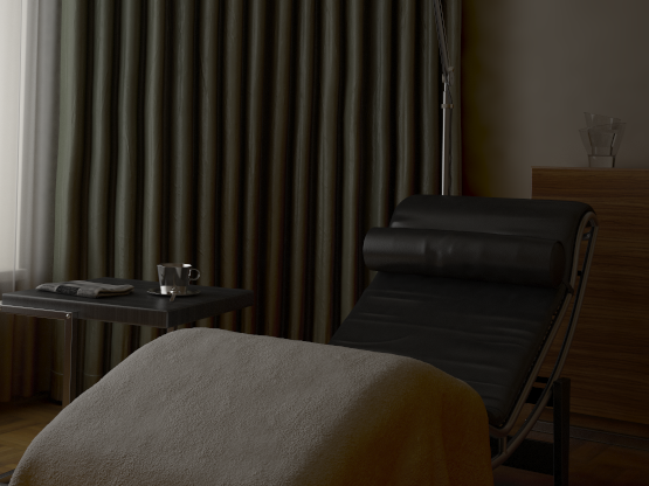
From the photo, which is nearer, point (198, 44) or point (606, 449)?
point (606, 449)

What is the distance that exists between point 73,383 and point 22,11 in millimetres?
1516

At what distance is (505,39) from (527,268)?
5.00 ft

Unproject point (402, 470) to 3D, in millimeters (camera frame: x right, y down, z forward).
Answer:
(141, 416, 1999)

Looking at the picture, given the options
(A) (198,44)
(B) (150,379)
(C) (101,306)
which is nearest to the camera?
(B) (150,379)

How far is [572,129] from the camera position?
3.99 metres

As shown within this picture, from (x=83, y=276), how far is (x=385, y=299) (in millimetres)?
1267

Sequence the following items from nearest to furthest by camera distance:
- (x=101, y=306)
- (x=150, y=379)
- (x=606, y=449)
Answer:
1. (x=150, y=379)
2. (x=101, y=306)
3. (x=606, y=449)

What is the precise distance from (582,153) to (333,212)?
957mm

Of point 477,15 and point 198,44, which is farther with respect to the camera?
point 477,15

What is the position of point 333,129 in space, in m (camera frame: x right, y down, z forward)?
(0.04, -0.43, 3.90)

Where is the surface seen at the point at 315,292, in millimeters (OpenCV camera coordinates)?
(-38, 186, 3992)

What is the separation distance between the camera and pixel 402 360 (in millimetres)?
2097

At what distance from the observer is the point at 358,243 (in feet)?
12.9

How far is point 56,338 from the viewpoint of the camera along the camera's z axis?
370cm

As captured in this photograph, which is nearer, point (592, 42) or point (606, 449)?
point (606, 449)

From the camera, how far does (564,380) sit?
283cm

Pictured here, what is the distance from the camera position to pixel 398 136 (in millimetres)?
3940

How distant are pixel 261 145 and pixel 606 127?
1230 millimetres

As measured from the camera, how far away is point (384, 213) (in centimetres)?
392

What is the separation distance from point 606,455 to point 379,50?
1.60m

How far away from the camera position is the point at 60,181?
366cm

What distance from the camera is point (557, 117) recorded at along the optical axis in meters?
4.01
